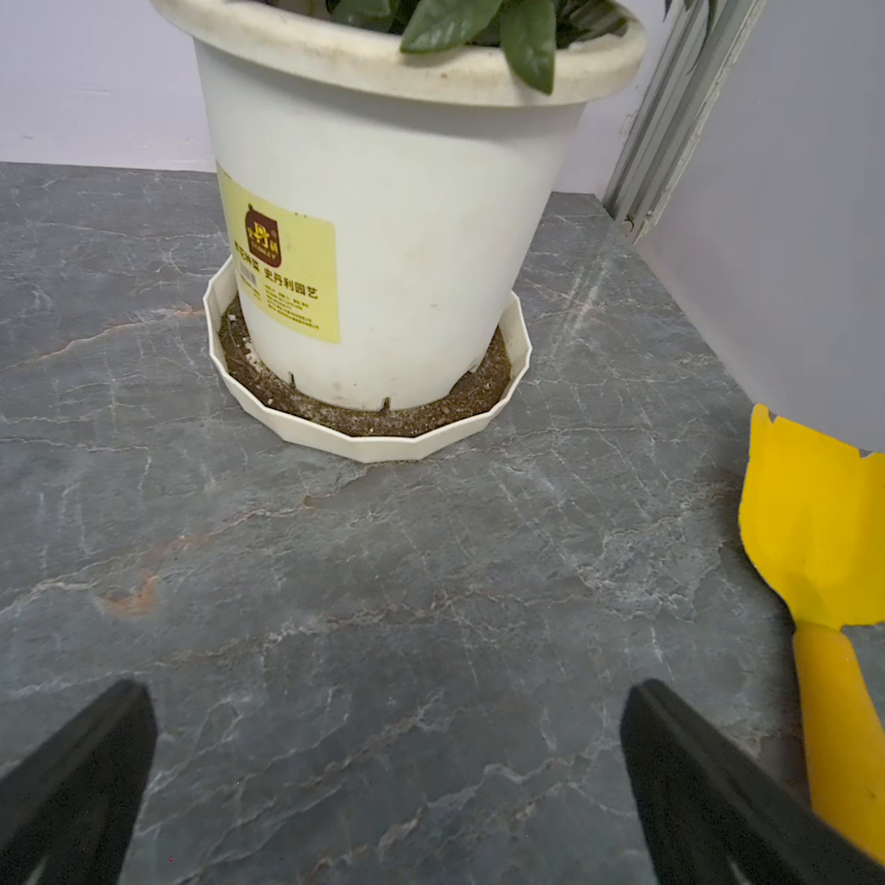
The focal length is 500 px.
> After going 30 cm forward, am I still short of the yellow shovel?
No.
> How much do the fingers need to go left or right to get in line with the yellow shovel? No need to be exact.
20 cm to the right.
